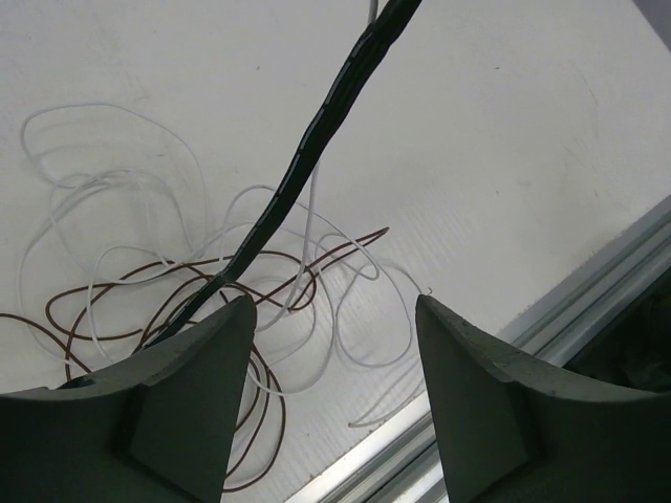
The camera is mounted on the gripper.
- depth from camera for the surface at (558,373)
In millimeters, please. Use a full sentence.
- The surface at (558,373) is at a depth of 79 millimeters.
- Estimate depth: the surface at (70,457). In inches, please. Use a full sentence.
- Looking through the camera, the surface at (70,457) is about 2.2 inches away.
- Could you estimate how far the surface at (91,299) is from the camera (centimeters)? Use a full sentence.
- From the lens, the surface at (91,299) is about 23.5 centimeters away.
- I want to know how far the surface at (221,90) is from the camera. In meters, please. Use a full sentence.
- The estimated depth of the surface at (221,90) from the camera is 0.290 meters.
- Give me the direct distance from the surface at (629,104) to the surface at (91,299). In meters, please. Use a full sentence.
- In the real scene, the surface at (629,104) and the surface at (91,299) are separated by 0.490 meters, point to point.
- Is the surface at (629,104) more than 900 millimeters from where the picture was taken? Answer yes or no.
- no
